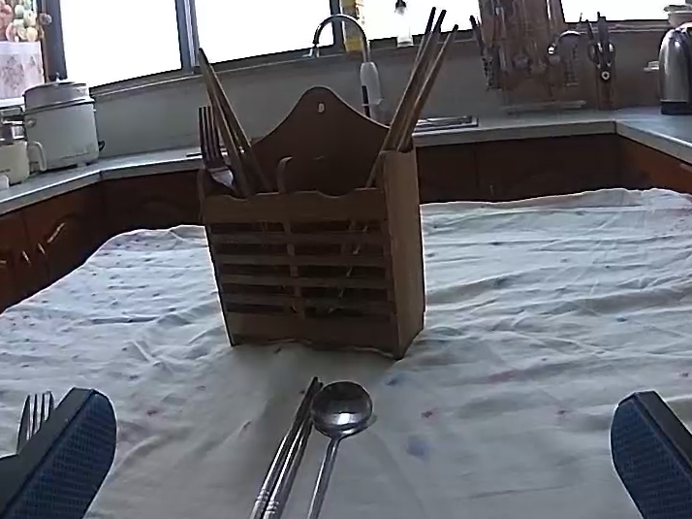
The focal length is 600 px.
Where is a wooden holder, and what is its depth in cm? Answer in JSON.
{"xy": [323, 265], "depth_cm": 40.1}
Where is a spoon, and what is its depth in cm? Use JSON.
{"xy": [344, 409], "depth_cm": 31.1}
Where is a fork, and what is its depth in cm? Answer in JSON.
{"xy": [220, 173], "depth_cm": 44.1}
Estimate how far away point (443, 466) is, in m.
0.268
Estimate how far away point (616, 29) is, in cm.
181.2
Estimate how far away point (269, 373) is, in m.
0.385
